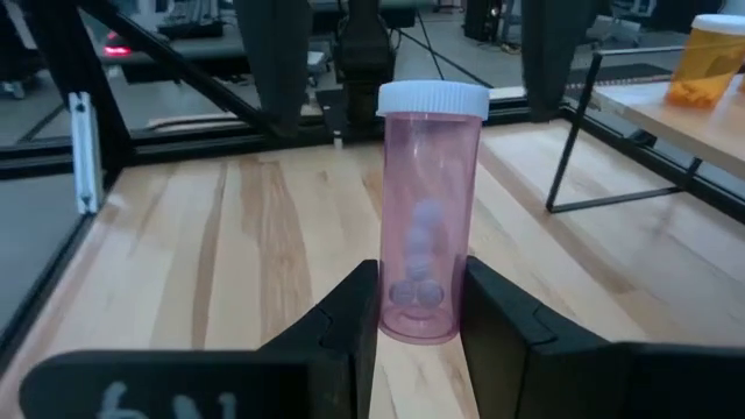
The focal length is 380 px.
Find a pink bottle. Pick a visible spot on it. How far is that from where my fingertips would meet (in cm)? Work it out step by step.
Where the fingertips would meet: at (414, 275), depth ≈ 10.9 cm
Pink bottle: at (435, 111), depth ≈ 8.4 cm
Forward = object depth - fingertip depth = 8.4 - 10.9 = -2.5 cm
Right of the fingertips ≈ 0.2 cm
Down from the fingertips ≈ -4.1 cm
Straight-line distance = √(forward² + right² + down²) = √((-2.5)² + 0.2² + (-4.1)²) = 4.8 cm
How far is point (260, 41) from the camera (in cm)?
9.0
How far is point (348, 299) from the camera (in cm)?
7.8
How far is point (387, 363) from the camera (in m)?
0.29
